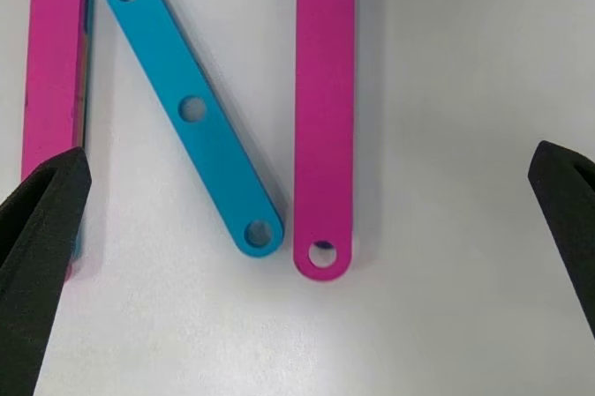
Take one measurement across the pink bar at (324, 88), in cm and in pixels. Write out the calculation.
Actual size ≈ 1.9 cm
Edges: (296, 88), (354, 89)
Size in pixels = √((354 - 296)² + (89 - 88)²) = 58 px
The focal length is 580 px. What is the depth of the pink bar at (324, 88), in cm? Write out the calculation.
Depth = focal length · actual size / size in pixels = 580 · 1.9 / 58 = 19.0 cm
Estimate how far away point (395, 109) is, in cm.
20.1
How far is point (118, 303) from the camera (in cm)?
21.2
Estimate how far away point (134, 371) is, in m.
0.210
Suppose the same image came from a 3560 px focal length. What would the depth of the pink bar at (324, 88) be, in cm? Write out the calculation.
Depth = focal length · actual size / size in pixels = 3560 · 1.9 / 58 = 116.6 cm
